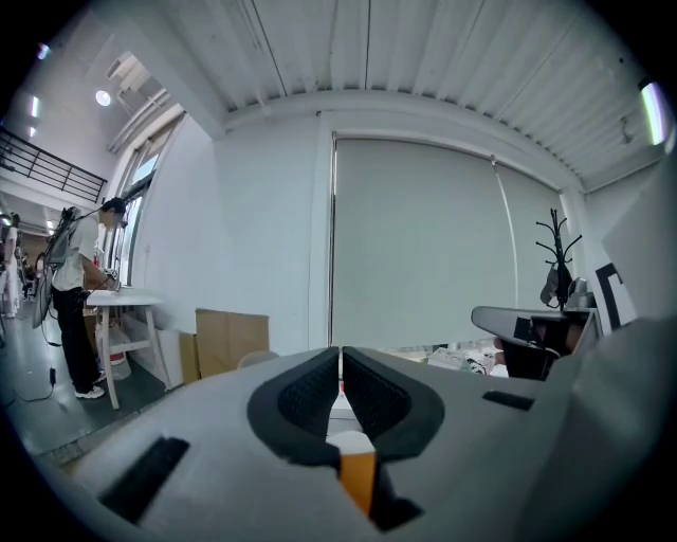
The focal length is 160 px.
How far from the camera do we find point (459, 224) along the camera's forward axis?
1.091m

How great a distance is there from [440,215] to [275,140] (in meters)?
1.493

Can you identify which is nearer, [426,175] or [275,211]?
[275,211]

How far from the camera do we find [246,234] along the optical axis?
101.0 cm

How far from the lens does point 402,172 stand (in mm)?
1153

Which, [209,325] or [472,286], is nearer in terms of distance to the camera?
[209,325]

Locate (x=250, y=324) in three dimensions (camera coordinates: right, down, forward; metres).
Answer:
(-0.577, 0.351, 0.939)

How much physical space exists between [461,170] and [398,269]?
45.65 inches

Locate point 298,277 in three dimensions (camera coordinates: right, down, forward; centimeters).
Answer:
(-24.4, 4.3, 96.1)

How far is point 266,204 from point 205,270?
68.1 centimetres

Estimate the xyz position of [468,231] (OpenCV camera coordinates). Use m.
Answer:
(1.063, -0.326, 1.083)

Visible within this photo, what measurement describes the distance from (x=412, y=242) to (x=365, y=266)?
1.288ft

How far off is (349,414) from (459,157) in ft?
7.698

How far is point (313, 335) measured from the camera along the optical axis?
90.2 centimetres

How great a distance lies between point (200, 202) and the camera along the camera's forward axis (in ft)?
3.515

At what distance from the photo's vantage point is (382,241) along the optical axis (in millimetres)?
1131

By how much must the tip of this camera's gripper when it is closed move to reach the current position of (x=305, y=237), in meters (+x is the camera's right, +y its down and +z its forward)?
(-0.218, -0.263, 0.871)

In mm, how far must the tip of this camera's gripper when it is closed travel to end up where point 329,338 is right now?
1092

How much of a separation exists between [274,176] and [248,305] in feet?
3.094

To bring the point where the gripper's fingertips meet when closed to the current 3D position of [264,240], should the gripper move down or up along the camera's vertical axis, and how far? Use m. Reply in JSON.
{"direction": "up", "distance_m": 0.253}

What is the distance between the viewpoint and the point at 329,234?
3.530ft

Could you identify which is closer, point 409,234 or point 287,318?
point 287,318

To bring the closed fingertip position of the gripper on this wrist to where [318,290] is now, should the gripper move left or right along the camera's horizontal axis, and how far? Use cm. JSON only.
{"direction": "left", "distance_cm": 12.3}

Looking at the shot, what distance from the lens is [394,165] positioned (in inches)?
45.76

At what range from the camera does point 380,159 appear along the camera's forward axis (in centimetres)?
117.5
